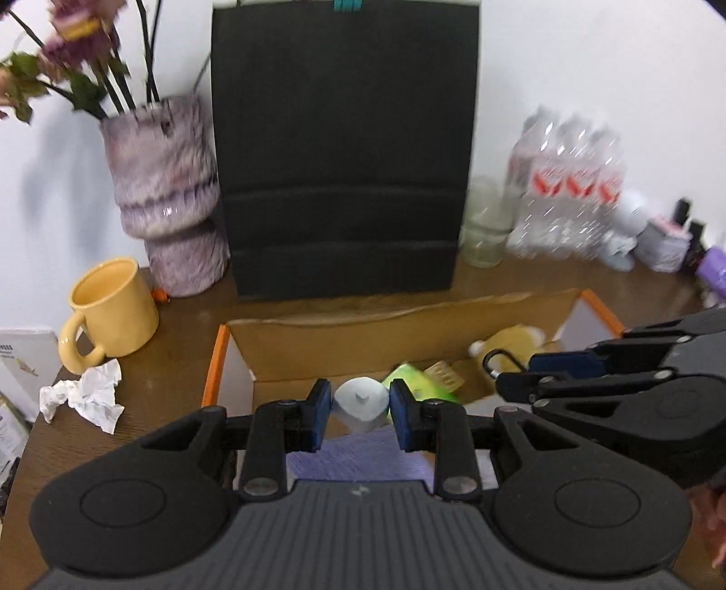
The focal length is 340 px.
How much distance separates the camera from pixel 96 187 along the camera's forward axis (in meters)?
0.387

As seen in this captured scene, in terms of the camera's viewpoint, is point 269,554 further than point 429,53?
No

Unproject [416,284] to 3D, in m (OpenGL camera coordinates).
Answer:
(0.064, 0.024, -0.399)

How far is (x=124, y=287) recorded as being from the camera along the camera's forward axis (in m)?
0.285

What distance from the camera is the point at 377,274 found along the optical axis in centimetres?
38.7

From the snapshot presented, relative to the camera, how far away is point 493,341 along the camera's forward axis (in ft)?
0.894

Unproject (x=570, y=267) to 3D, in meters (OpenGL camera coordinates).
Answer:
(0.324, 0.059, -0.456)

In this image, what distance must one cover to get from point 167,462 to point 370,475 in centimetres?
14.1

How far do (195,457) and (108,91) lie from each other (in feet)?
1.218

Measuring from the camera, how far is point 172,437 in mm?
77

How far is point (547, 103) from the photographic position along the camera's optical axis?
0.368m

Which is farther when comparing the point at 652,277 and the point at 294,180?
the point at 652,277

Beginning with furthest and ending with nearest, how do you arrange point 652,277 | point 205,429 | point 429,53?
point 652,277, point 429,53, point 205,429

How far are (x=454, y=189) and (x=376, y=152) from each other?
0.297 feet

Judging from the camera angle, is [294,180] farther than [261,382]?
Yes

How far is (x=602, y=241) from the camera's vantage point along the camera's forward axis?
0.475 meters

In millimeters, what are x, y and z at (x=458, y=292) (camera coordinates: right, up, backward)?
(119, 15, -407)

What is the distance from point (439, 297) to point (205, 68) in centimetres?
41.1

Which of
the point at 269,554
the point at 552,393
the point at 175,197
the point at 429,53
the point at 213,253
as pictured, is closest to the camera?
the point at 269,554

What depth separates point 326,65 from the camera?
253mm

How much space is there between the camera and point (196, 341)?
33.2 cm
